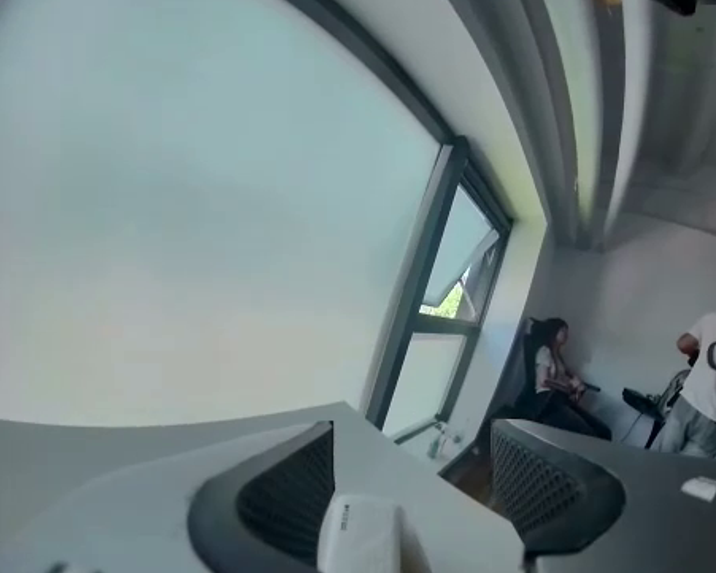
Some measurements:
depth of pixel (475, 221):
147 cm
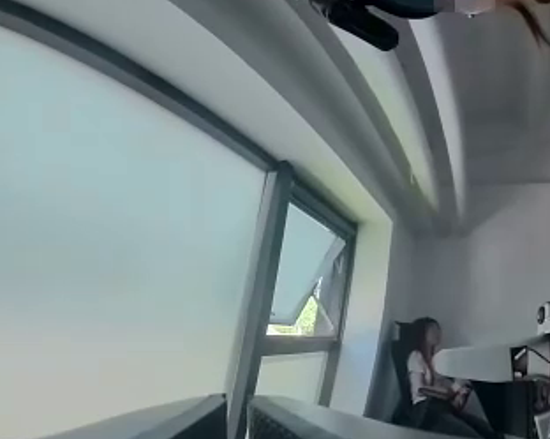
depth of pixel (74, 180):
66 cm
